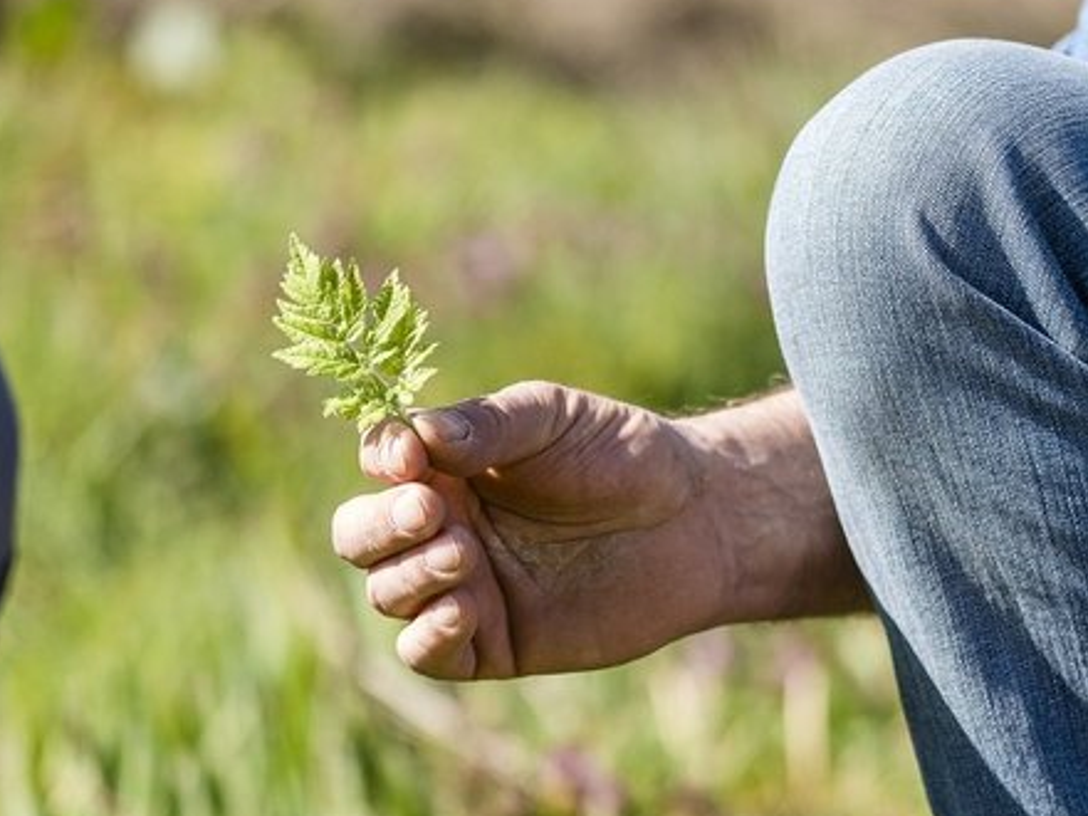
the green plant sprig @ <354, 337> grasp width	4 cm.
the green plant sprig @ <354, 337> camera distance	124 cm.
